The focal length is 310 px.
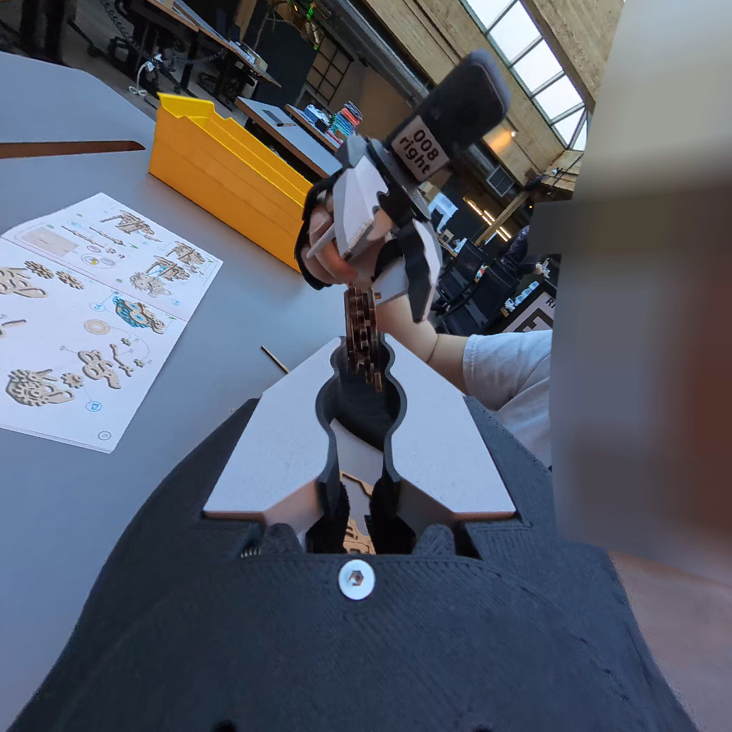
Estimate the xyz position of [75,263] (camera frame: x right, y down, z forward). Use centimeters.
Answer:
(-25.4, -9.0, 26.9)

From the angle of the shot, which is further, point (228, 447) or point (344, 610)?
point (228, 447)

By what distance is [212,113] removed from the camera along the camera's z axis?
56.3 cm

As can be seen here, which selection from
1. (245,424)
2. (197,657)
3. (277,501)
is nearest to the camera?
(197,657)

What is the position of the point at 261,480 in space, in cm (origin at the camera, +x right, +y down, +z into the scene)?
(-2.4, 2.6, 7.1)

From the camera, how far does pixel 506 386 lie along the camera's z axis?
1.392ft

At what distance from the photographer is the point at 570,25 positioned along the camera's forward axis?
3122 millimetres

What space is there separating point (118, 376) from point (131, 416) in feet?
0.116

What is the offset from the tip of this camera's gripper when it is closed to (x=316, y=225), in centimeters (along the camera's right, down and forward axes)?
(-3.3, -8.2, 5.7)

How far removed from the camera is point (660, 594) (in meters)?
0.236

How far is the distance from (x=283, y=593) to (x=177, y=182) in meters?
0.588

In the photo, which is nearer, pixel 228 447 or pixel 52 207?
pixel 228 447

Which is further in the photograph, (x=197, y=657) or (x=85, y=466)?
(x=85, y=466)

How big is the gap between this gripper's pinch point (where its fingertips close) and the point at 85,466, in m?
0.185

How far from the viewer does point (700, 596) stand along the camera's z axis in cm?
22.1

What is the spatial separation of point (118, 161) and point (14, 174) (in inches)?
6.49

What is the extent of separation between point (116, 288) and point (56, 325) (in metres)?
0.069

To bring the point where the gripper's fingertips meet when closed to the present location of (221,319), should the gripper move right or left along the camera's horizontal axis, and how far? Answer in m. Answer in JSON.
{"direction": "left", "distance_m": 0.163}

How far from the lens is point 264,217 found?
0.498 metres

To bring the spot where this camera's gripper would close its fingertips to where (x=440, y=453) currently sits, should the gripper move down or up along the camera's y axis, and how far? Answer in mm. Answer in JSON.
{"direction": "down", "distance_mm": 36}

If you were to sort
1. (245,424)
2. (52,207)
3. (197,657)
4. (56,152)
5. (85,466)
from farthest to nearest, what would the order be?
(56,152), (52,207), (85,466), (245,424), (197,657)

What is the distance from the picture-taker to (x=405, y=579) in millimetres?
50

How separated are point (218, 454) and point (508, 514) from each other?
0.068 metres

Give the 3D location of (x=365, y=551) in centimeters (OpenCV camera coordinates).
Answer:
(0.0, 15.9, 26.4)

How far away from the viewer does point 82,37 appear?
9.145 ft

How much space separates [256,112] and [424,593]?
194.3 centimetres

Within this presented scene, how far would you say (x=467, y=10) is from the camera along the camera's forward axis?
498.0 cm
